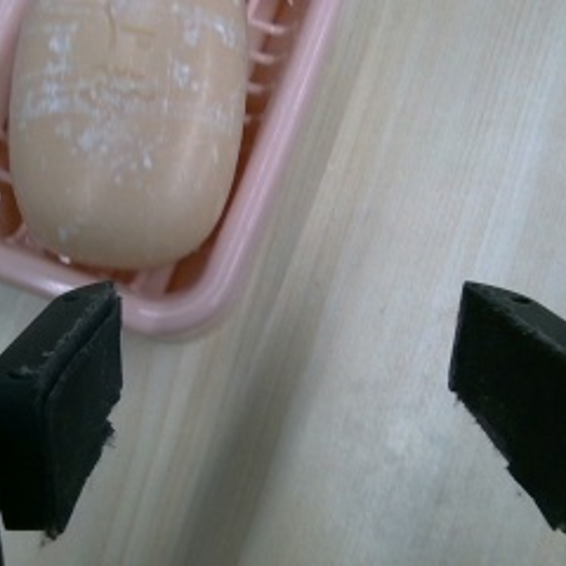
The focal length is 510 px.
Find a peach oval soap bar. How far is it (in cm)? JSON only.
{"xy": [130, 64], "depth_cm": 11.6}
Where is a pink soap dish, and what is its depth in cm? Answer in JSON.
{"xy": [178, 295], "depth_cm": 12.5}
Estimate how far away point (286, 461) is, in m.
0.151
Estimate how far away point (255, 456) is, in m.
0.151
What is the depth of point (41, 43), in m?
0.118
